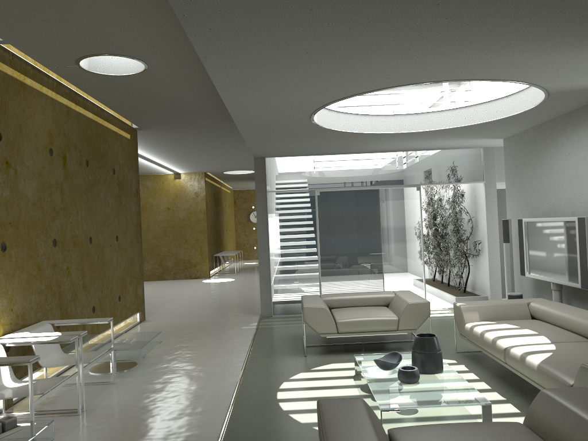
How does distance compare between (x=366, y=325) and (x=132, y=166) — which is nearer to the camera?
(x=366, y=325)

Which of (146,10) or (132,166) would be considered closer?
(146,10)

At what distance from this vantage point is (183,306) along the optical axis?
399 inches

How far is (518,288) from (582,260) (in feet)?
7.23

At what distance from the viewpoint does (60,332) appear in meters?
4.51

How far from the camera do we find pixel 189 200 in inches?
621

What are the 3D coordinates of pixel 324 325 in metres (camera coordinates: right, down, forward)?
(0.35, 1.21, 5.87)

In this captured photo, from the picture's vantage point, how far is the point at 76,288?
610cm

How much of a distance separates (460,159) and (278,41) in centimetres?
617

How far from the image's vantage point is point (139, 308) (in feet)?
28.1

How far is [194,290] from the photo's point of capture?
1287cm

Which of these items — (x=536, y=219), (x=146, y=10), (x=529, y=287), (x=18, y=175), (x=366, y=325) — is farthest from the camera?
(x=529, y=287)

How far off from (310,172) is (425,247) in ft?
11.7

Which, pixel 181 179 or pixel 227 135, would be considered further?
pixel 181 179

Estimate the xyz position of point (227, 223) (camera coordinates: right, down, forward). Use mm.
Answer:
(-2737, 129, 20837)

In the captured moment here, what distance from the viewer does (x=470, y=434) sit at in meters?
2.56

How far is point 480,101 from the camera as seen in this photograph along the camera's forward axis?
634cm

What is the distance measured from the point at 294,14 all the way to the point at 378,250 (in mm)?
6157

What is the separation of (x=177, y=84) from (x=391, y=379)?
421 centimetres

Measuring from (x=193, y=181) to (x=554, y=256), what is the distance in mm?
11661

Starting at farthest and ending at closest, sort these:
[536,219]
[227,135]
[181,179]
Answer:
[181,179]
[227,135]
[536,219]

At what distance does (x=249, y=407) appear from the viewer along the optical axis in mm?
4309

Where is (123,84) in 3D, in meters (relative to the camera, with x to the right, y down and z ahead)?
(-2.04, -1.63, 6.10)
